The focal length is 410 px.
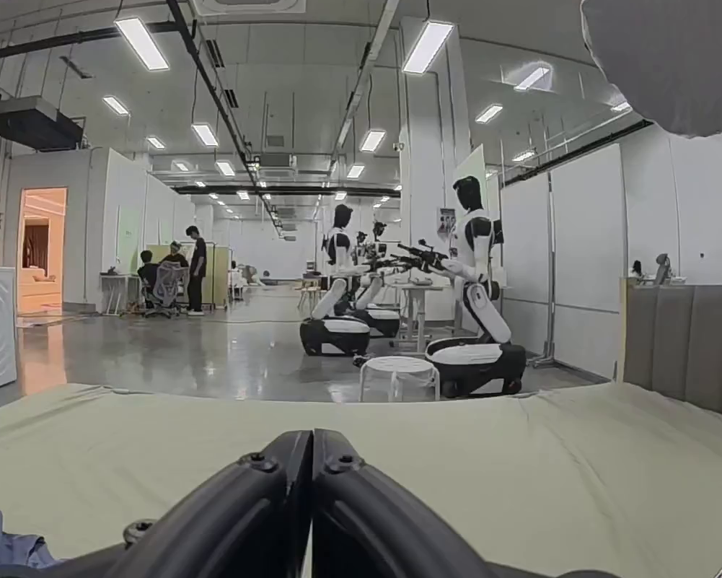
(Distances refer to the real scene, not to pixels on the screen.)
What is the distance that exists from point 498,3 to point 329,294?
547.3 centimetres

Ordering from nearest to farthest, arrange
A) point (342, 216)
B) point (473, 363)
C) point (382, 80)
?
point (473, 363), point (342, 216), point (382, 80)

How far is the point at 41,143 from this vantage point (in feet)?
18.038

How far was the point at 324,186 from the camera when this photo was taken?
27.489 feet

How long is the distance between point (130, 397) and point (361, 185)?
7.896 m

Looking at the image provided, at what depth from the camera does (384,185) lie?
28.373 ft

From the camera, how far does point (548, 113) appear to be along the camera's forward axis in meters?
8.391

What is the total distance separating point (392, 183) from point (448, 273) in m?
6.258

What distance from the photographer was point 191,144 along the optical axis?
303.63 inches

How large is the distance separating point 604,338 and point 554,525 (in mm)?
2803

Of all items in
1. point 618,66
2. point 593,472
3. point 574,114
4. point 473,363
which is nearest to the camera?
point 593,472

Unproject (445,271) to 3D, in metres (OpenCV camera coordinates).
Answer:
(0.572, -0.112, 2.741)

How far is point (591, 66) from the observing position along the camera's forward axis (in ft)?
23.074

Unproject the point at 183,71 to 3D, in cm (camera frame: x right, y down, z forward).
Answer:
(-338.3, -425.6, 670.4)

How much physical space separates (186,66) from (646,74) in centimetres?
777.5

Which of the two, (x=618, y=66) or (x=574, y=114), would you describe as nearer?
(x=618, y=66)

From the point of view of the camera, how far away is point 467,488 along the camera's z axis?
2.248 feet

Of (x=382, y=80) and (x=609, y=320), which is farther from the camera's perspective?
(x=382, y=80)

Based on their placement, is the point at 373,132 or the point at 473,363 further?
the point at 373,132

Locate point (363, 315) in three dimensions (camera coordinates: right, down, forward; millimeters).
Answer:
(30, 335, 5123)

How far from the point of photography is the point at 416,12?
5864mm

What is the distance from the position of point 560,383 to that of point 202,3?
4445 millimetres

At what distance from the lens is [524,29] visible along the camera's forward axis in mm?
6086
